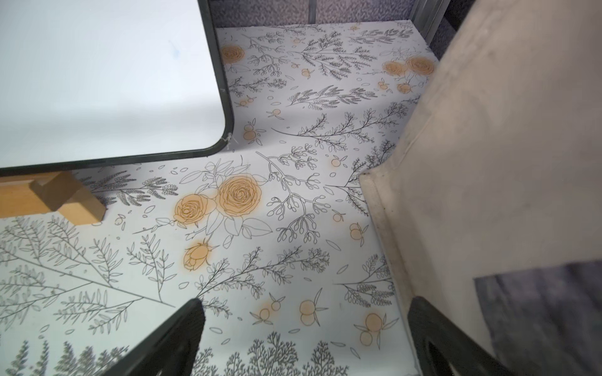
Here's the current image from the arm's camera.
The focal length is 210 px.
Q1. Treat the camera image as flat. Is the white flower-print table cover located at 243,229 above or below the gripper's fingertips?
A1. Above

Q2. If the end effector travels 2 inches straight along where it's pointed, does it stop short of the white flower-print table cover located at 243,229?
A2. Yes

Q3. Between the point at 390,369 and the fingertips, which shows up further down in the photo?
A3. The point at 390,369

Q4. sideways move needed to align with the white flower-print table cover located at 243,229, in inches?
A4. Left: 2.0 inches

